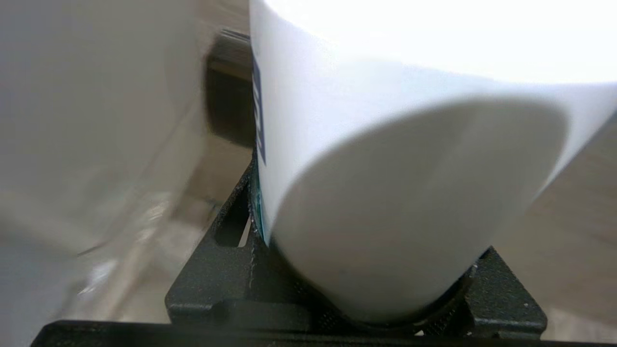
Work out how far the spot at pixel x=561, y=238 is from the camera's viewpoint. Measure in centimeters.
Around 43.1 cm
